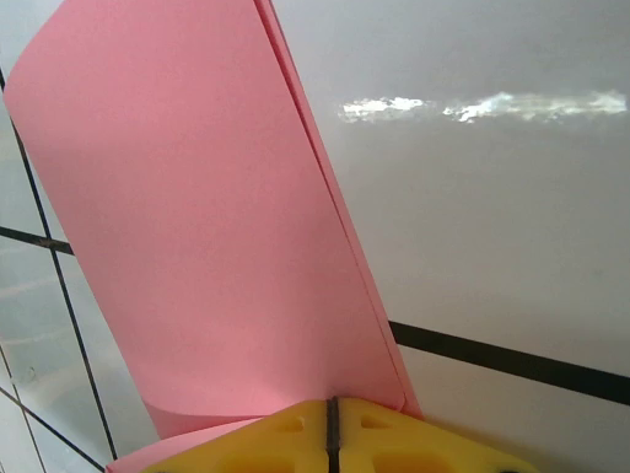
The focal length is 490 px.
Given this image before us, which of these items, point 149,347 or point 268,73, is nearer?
point 268,73

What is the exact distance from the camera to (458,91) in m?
0.060

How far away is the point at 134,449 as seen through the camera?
6.65 inches

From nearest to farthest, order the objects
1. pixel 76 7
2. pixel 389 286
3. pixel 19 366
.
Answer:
pixel 389 286 < pixel 76 7 < pixel 19 366

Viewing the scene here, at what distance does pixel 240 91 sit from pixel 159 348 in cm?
7.8

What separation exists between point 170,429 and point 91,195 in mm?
71

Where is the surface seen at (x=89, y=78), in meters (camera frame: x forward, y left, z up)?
(0.110, 0.051, 0.036)

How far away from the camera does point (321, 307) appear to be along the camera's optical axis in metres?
0.086

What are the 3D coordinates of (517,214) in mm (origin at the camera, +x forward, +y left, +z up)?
(60, -25, 3)

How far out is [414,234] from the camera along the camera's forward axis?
7.1cm

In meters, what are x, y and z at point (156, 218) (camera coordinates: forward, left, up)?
(0.110, 0.036, 0.004)

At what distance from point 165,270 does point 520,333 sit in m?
0.081

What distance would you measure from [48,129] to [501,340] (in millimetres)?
124

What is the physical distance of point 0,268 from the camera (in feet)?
0.656

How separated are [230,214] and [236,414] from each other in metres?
0.052

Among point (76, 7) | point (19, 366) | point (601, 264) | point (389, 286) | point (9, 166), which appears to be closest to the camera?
point (601, 264)

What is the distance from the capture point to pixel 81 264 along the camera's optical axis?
5.71 inches

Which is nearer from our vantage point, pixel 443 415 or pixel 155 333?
pixel 443 415

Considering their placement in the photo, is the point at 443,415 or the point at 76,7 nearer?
the point at 443,415

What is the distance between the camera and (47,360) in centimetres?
19.9

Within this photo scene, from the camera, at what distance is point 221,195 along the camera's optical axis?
9.3 cm

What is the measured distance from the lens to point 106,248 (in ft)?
0.430

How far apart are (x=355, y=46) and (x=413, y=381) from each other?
0.053 metres
